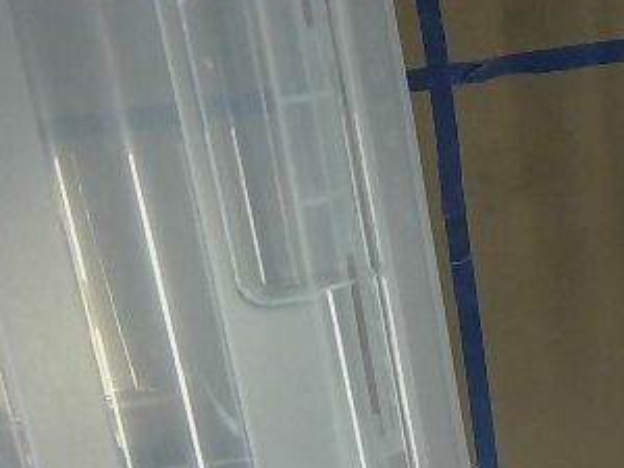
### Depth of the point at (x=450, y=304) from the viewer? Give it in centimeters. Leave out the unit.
44.3

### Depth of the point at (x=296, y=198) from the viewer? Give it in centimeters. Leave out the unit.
32.2

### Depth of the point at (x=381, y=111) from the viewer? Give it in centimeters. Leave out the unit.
25.6

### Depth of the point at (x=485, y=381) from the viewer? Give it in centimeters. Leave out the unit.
44.8

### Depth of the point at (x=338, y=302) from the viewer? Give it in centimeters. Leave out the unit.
30.7

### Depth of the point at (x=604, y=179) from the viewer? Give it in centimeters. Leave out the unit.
42.4

